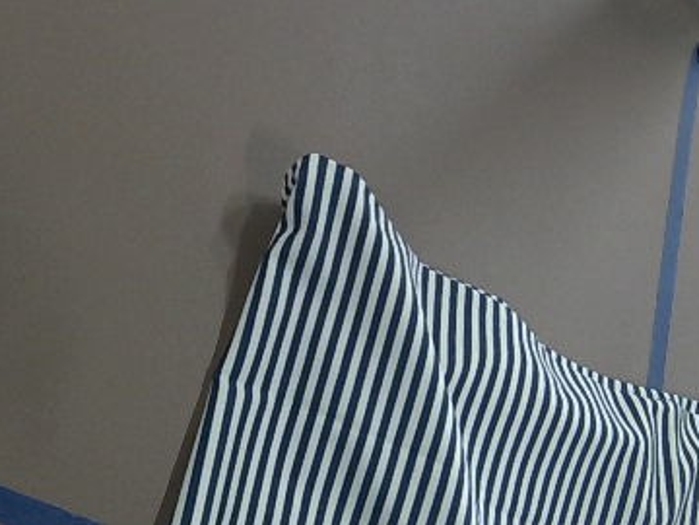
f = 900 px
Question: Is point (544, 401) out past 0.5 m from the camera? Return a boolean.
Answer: False

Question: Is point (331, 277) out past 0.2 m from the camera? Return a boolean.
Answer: True

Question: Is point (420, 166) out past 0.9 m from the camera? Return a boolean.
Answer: False

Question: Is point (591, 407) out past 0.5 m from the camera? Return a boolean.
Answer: False

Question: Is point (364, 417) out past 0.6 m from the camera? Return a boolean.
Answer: False

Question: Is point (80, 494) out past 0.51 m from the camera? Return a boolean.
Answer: False

